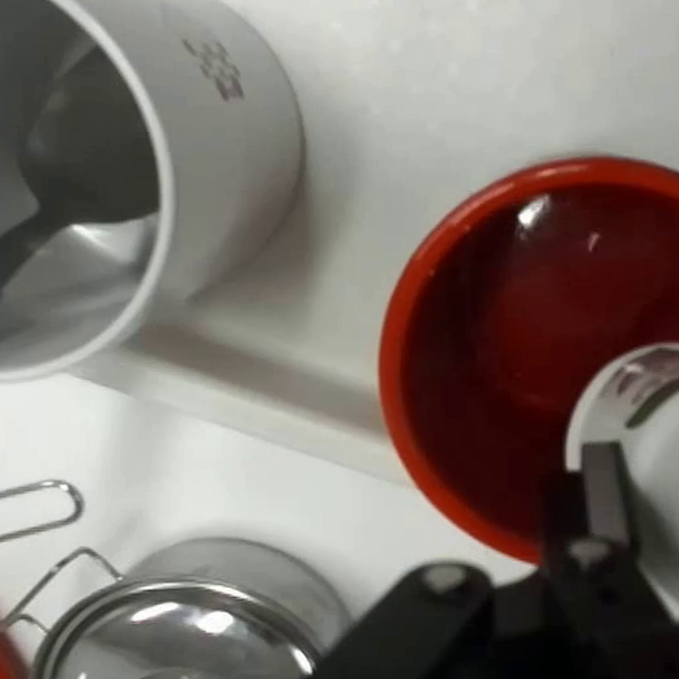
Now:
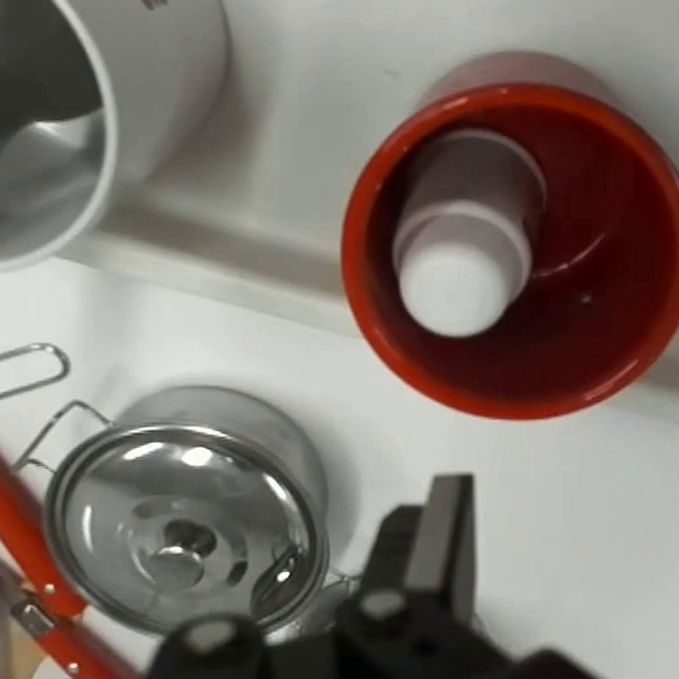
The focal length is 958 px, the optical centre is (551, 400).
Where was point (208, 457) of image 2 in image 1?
[229, 624]
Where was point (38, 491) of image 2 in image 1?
[27, 653]
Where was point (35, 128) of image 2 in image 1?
[80, 235]
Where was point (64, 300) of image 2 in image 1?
[88, 432]
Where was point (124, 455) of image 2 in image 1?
[132, 615]
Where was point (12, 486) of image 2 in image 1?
out of view
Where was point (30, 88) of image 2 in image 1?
[81, 191]
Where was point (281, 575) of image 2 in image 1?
out of view
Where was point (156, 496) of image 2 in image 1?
[163, 669]
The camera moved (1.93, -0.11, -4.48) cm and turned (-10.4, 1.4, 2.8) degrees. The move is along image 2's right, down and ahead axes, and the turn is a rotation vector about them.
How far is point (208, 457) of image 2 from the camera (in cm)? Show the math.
Match in image 1: (229, 624)
Lens distortion: small
Corrected for the turn = (229, 624) rotated by (10.4, -1.4, -2.8) degrees = (219, 463)
Disparity in x = 219 - 208 = 11 px
Pixels from centre = 219 - 551 = -332 px
Depth = (focal length * move right - pixels from centre * move ahead) / disparity = (958 * 1.93 - (-332) * (-4.48)) / 11 = (1848.94 - 1487.36) / 11 = 361.58 / 11 = 32.9 cm
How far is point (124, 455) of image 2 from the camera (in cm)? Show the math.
Match in image 1: (132, 615)
Lens distortion: small
Corrected for the turn = (132, 615) rotated by (10.4, -1.4, -2.8) degrees = (122, 459)
Disparity in y = 459 - 455 = 4 px, too small to triangulate
Depth by eye ~ 32.4 cm
